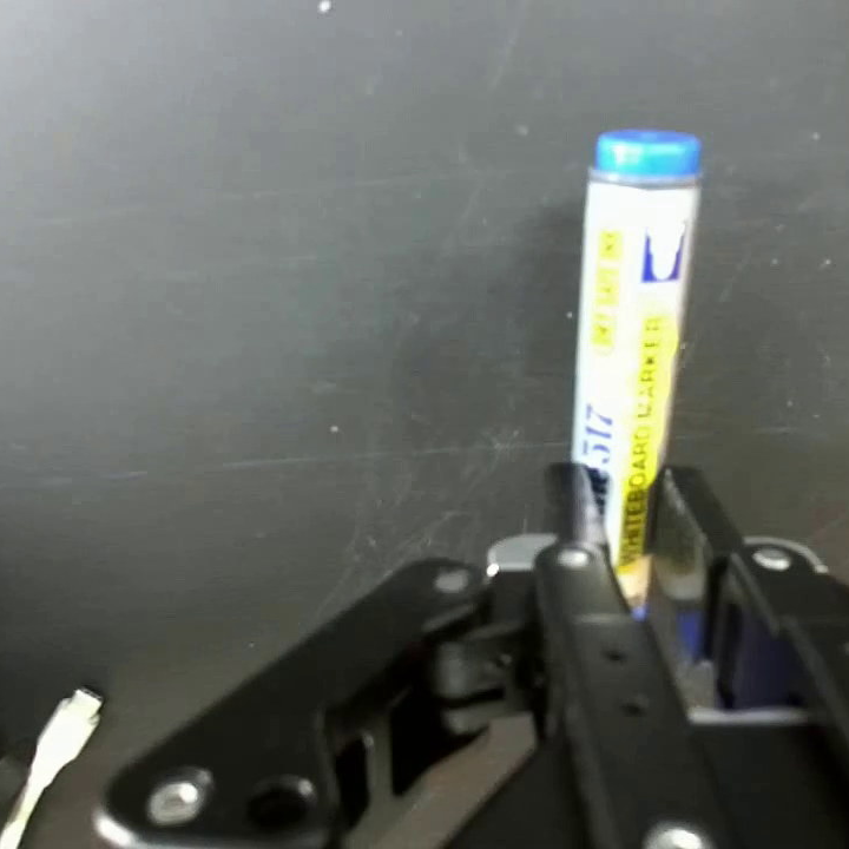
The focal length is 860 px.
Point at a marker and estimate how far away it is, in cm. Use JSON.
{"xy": [643, 175], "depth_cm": 14.1}
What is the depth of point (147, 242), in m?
0.20
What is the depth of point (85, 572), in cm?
23.3
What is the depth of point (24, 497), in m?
0.22
